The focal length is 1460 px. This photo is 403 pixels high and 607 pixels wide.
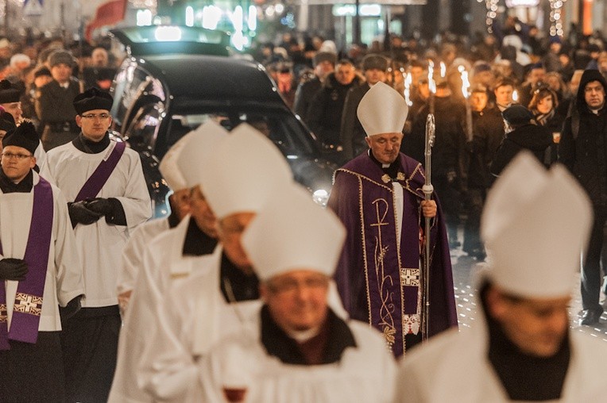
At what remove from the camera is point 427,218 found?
8.72 meters

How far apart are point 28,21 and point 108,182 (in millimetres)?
60812

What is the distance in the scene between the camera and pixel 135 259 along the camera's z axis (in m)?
7.31

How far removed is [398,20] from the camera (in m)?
56.4

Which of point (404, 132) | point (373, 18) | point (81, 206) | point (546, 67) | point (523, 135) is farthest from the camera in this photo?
point (373, 18)

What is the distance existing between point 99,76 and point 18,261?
44.5 ft

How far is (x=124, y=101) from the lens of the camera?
15312 millimetres

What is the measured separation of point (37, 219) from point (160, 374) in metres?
3.31

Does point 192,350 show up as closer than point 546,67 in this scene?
Yes

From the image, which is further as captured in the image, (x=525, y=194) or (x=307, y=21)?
(x=307, y=21)

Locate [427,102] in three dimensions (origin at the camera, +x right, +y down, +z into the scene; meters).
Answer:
(1.34, -1.07, 15.80)

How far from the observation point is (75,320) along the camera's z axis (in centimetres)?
957

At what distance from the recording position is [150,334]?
18.0 feet

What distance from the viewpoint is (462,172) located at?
16062 millimetres

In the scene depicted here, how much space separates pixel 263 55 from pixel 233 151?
1150 inches

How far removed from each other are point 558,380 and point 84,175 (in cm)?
627

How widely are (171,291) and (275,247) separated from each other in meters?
1.48

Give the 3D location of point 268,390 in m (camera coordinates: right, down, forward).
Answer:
(-0.10, 0.53, 4.08)

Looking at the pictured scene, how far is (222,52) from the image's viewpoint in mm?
17016

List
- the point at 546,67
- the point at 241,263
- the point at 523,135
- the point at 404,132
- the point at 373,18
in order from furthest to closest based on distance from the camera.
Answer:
the point at 373,18
the point at 546,67
the point at 404,132
the point at 523,135
the point at 241,263

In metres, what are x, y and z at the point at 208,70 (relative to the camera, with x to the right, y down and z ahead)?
(-0.97, -1.35, 14.95)

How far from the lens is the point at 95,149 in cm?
970

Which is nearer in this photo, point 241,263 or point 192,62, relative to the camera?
point 241,263
